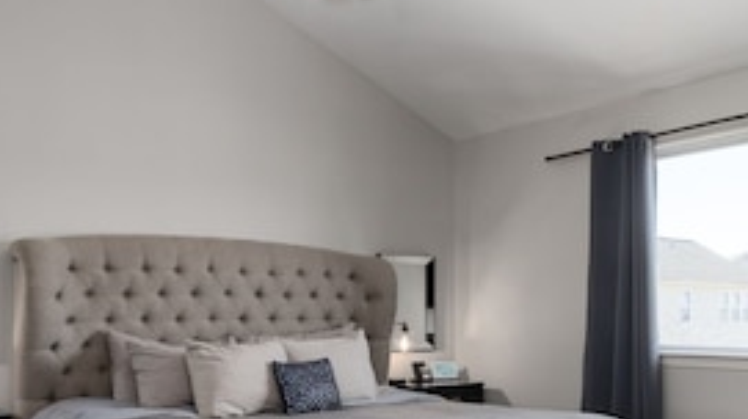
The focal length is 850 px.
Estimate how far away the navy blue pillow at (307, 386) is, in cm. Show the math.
Edge pixels: (275, 385), (338, 385)
Actual size ≈ 30.4 cm
Size in pixels = 338 - 275 = 63 px
Distance from the camera = focal length · actual size / size in pixels = 850 · 30.4 / 63 = 410.2 cm
